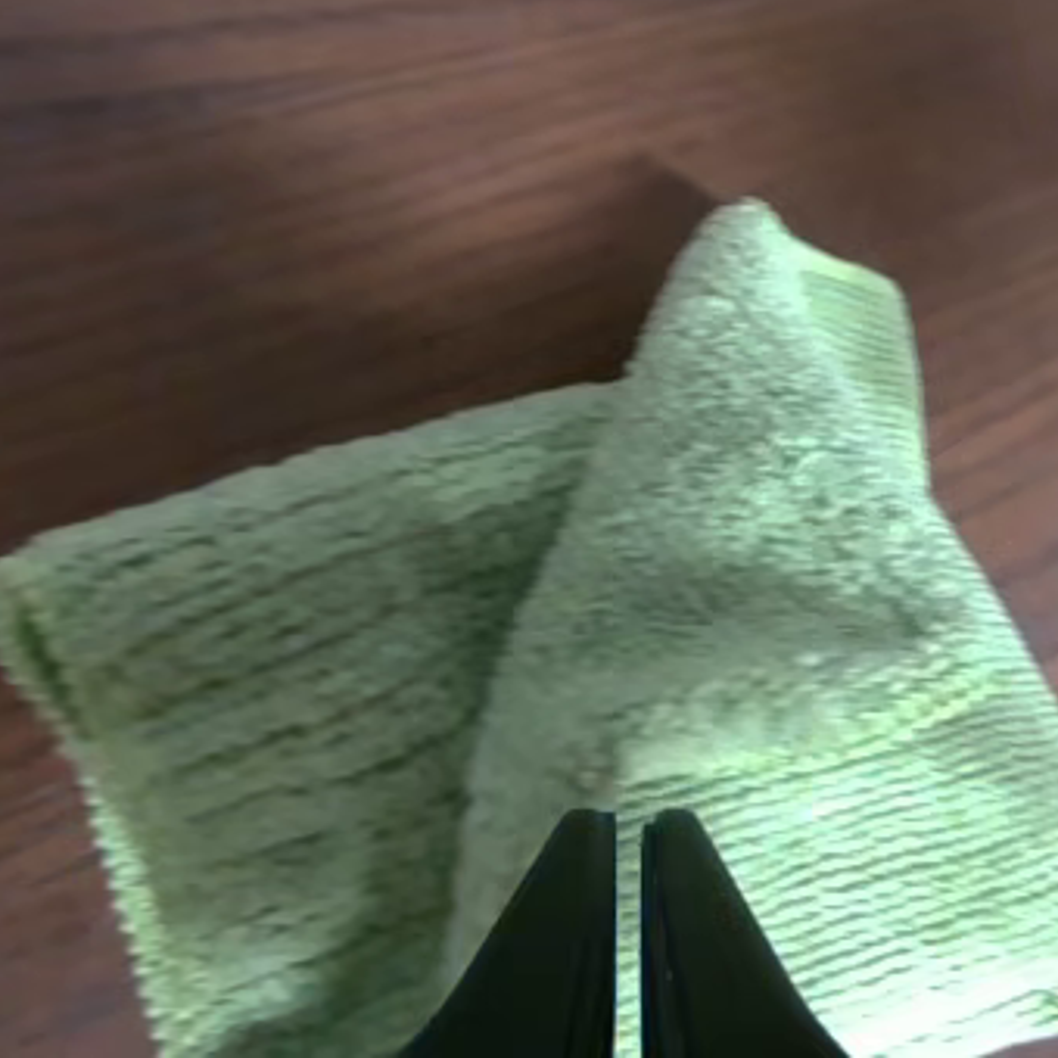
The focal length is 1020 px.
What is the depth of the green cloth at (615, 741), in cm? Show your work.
Real size: about 10.6 cm
Opposite edges: (134, 954), (985, 579)
Apparent size = sqrt((985 - 134)^2 + (954 - 579)^2) = 930 px
Distance from the camera = focal length * real size / apparent size = 1020 * 10.6 / 930 = 11.6 cm
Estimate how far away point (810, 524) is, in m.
0.121
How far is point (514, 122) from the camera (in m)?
0.187
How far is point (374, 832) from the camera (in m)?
0.115
